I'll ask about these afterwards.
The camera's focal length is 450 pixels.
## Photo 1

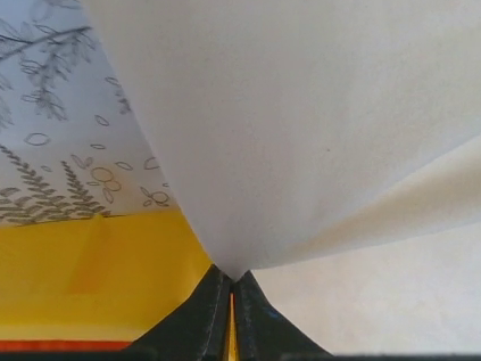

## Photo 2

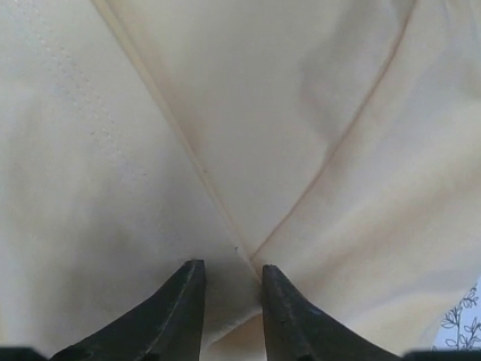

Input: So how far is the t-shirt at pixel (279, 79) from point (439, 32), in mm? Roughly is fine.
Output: About 47mm.
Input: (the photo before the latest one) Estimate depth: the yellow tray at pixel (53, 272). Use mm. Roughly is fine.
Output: Roughly 169mm from the viewpoint.
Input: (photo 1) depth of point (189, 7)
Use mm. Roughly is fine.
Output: I'd estimate 126mm.
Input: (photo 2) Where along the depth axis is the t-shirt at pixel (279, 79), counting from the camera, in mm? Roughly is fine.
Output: Roughly 142mm from the viewpoint.
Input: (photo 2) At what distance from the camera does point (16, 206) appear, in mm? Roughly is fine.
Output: Its depth is about 139mm.
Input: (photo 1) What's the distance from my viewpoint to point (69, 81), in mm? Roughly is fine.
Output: Depth: 148mm.
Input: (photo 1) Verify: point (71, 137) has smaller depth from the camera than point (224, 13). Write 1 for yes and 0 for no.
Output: 0
